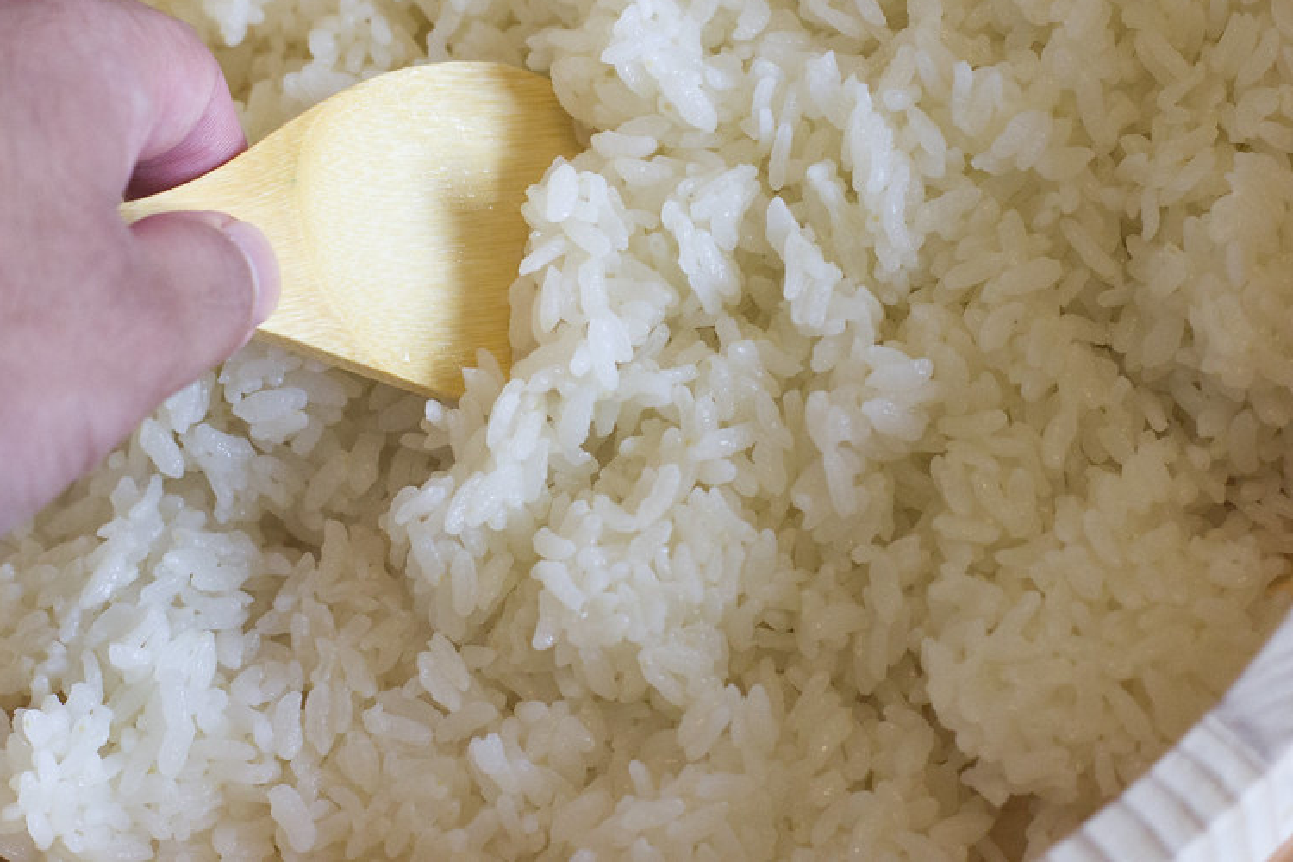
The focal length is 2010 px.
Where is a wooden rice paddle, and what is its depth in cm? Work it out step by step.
Location: (397, 214)
Edges: (262, 324), (562, 112)
Apparent size = √((562 − 262)² + (324 − 112)²) = 367 px
True size ≈ 6.5 cm
Distance from the camera = focal length × true size / apparent size = 2010 × 6.5 / 367 = 35.6 cm
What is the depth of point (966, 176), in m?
0.350
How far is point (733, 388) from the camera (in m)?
0.342
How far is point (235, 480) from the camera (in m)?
0.363
